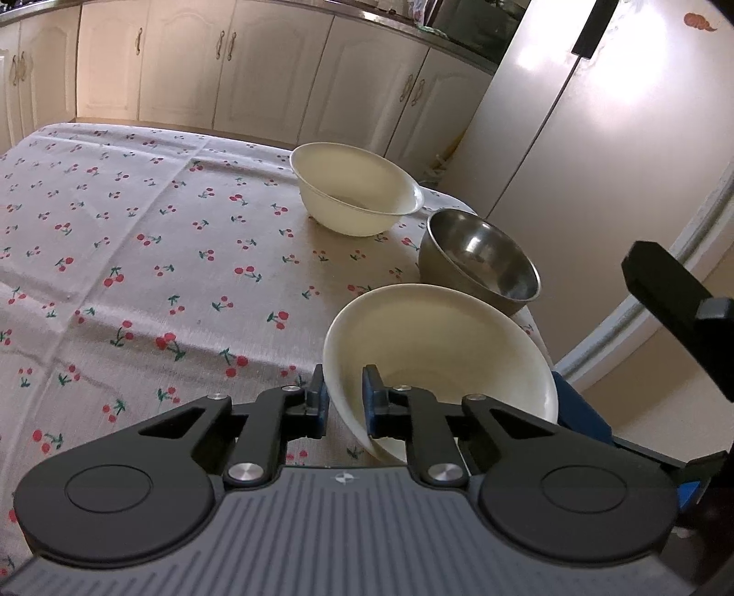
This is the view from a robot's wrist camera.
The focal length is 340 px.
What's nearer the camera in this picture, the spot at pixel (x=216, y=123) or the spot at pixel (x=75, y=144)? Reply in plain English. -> Comparing the spot at pixel (x=216, y=123) and the spot at pixel (x=75, y=144), the smaller distance from the camera belongs to the spot at pixel (x=75, y=144).
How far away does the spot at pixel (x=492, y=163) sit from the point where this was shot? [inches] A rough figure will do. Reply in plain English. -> The spot at pixel (x=492, y=163) has a depth from the camera of 31 inches.
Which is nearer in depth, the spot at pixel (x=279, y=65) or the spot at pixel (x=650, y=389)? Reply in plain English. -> Between the spot at pixel (x=279, y=65) and the spot at pixel (x=650, y=389), the one more in the foreground is the spot at pixel (x=650, y=389).
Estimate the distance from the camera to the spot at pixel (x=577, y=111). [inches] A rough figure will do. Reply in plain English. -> The distance between the lens and the spot at pixel (x=577, y=111) is 19 inches.
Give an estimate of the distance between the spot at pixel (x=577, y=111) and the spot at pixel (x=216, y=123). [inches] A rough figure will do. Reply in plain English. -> The spot at pixel (x=577, y=111) and the spot at pixel (x=216, y=123) are 50 inches apart.
